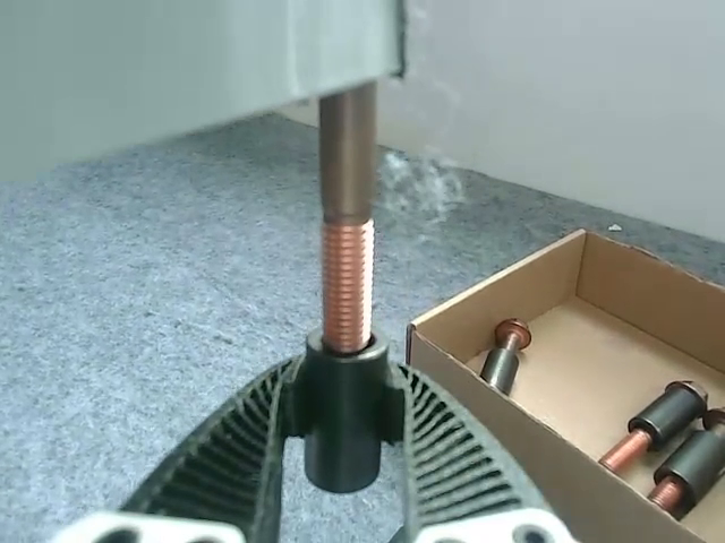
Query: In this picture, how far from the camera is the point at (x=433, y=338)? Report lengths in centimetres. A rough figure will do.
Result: Depth: 27 cm.
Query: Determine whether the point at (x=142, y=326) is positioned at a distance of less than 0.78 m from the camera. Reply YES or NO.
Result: YES
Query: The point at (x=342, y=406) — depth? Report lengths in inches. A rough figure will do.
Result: That's 4 in.
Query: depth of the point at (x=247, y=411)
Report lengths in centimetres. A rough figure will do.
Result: 10 cm from the camera.
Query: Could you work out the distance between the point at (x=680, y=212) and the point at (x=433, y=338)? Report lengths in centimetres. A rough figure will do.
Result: 29 cm
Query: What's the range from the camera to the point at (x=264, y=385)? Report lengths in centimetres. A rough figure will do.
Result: I'd estimate 11 cm.
